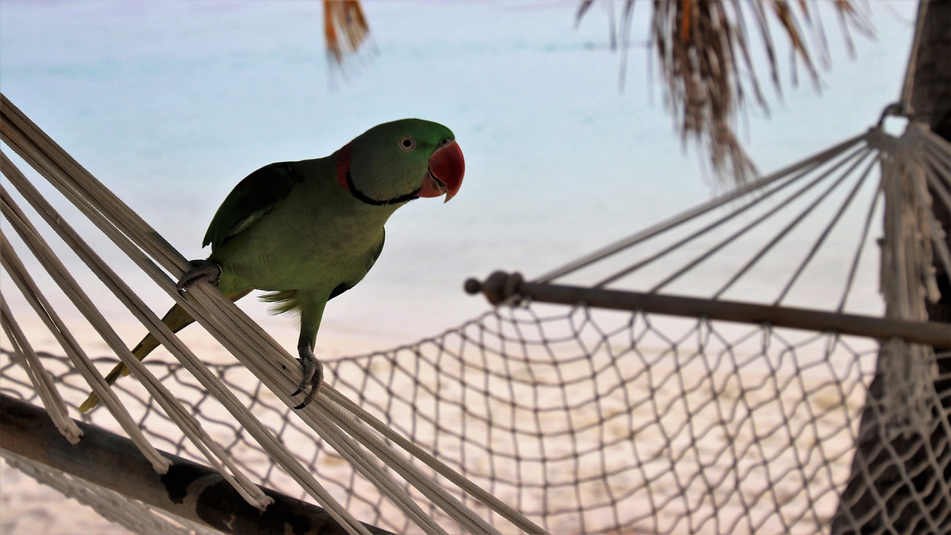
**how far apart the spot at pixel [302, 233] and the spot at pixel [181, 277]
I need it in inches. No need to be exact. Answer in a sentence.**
The segment joining the spot at pixel [302, 233] and the spot at pixel [181, 277] has a length of 3 in.

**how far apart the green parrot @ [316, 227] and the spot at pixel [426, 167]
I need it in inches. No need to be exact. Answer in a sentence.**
The segment joining the green parrot @ [316, 227] and the spot at pixel [426, 167] has a length of 3 in.

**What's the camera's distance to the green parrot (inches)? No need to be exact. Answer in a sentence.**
From the lens, the green parrot is about 27 in away.

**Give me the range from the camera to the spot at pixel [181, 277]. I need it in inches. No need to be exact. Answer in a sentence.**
The spot at pixel [181, 277] sits 25 in from the camera.

